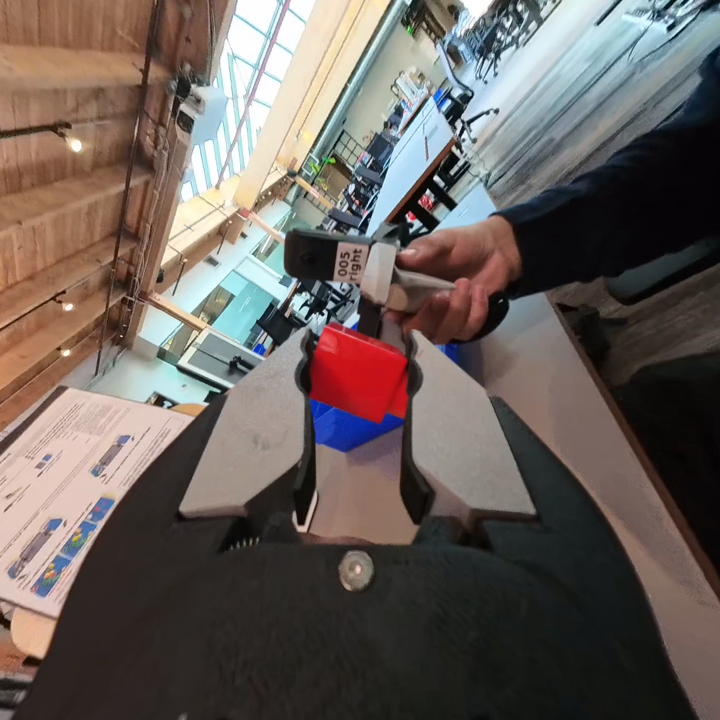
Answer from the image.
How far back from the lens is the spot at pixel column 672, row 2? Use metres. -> Its depth is about 1.855 metres.
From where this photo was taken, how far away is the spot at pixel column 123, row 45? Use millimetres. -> Somewhere near 2989 millimetres.
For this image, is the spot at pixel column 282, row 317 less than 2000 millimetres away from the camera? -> no
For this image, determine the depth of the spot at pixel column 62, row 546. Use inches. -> Its depth is about 16.1 inches.
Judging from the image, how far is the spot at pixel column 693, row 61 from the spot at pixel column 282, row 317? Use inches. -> They're about 134.2 inches apart.
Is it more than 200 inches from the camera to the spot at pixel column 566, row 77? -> no
